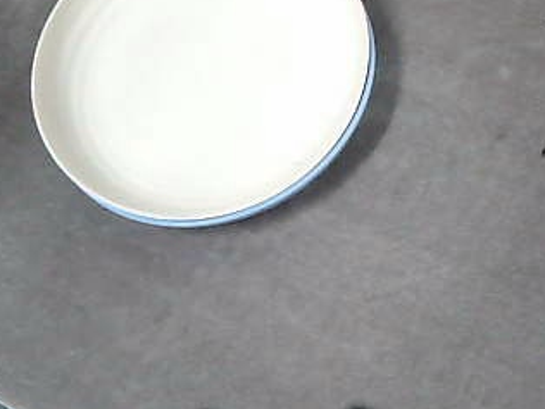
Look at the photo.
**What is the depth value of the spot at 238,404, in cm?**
~39.7 cm

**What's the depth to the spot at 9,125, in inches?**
~20.1 in

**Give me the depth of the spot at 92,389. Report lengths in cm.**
~41.9 cm

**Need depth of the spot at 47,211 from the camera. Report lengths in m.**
~0.476 m

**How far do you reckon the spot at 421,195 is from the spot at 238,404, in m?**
~0.149 m

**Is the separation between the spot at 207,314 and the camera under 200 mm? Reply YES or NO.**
NO

